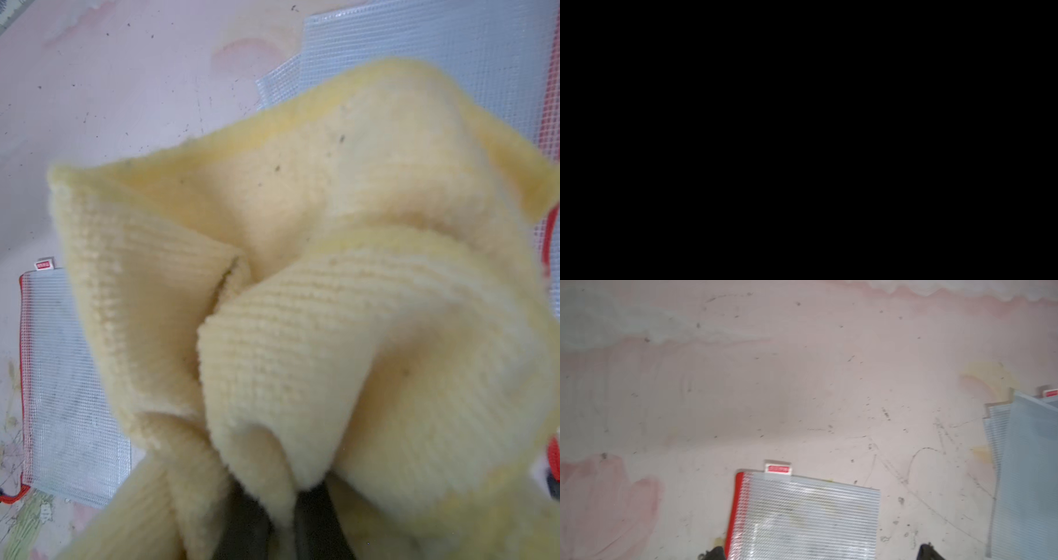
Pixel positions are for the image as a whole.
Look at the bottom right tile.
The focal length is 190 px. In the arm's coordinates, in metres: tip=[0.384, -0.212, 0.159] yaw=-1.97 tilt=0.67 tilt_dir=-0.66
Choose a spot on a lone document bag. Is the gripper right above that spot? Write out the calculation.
Lone document bag: pixel (803, 533)
Going straight down, the gripper lands at: (798, 515)
Offset right in the image ≈ 0.005 m
Offset up in the image ≈ -0.020 m
Image right, in the arm's axes = (cos(yaw), sin(yaw)) = (cos(-1.97), sin(-1.97)) = (-0.389, -0.921)
Image up, in the arm's axes = (-sin(yaw), cos(yaw)) = (0.921, -0.389)
Move = offset right × image right + offset up × image up = 0.005 × (-0.389, -0.921) + (-0.020) × (0.921, -0.389) = (-0.020, 0.003) m
New position = tip + move = (0.384, -0.212) + (-0.020, 0.003) = (0.364, -0.209) m
Distance to move = √((-0.020)² + 0.003²) = 0.02022 m
Lined up (within 0.02 m)? 0.02022 ≥ 0.02, so no
